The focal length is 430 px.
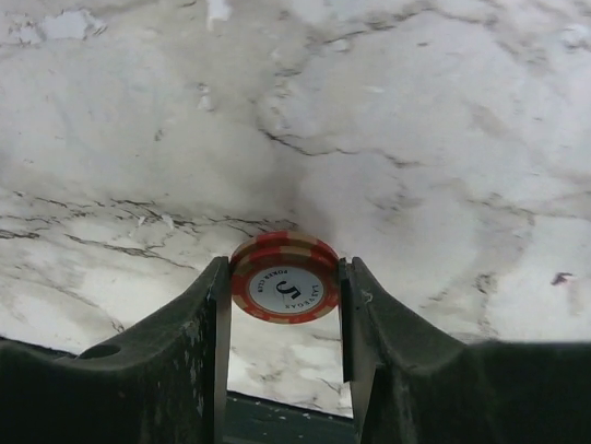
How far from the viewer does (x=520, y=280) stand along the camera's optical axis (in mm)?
180

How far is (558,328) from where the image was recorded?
0.663 ft

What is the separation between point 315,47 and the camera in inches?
4.73

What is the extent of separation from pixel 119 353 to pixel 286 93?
0.087 meters

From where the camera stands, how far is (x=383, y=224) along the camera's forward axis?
0.161 metres

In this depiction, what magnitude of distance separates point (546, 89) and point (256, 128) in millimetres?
91

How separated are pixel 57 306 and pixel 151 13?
5.30 inches

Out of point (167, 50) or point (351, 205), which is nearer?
point (167, 50)

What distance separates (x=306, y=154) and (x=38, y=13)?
84mm

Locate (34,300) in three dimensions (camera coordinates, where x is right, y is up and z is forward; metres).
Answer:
(-0.111, -0.033, 0.186)

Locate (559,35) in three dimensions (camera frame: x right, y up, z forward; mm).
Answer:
(76, 53, 117)

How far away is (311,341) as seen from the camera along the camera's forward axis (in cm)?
20.6

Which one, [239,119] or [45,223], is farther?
[45,223]

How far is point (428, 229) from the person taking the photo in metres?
0.162

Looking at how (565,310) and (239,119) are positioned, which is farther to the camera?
(565,310)

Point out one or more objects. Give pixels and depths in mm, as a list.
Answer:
- red poker chip (285, 291): 149 mm

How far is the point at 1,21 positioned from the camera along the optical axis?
0.116 metres

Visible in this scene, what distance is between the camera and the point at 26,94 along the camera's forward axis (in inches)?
5.08
